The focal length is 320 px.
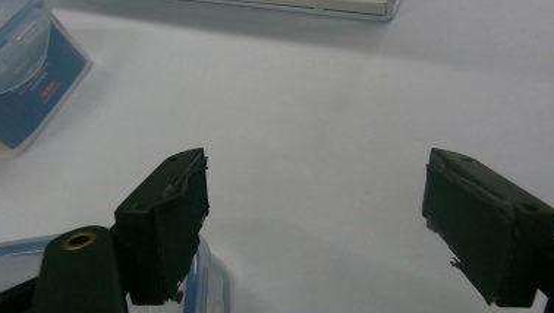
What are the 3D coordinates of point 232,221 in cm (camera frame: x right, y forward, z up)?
(-2.5, 18.4, -3.7)

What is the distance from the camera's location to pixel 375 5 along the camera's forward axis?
234mm

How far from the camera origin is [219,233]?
182 mm

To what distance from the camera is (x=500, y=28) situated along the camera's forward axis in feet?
0.704

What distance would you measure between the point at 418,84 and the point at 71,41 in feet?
0.940

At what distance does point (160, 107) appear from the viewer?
9.84 inches

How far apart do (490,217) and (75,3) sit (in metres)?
0.467

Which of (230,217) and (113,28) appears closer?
(230,217)

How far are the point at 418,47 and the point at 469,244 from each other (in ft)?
0.605

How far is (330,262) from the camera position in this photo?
0.159 m

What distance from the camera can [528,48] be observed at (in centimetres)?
20.0

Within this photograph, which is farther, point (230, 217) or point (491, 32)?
point (491, 32)

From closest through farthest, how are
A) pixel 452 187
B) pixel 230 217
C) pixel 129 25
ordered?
pixel 452 187 < pixel 230 217 < pixel 129 25

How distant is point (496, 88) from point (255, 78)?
0.162 metres

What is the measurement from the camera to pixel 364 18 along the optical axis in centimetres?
24.6

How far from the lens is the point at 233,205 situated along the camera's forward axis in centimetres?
18.9

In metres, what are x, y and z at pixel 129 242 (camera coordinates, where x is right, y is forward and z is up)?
(-0.031, 0.068, -0.018)

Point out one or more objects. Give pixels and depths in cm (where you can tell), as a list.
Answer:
- large container (15, 69): 23.4 cm
- small container (214, 285)
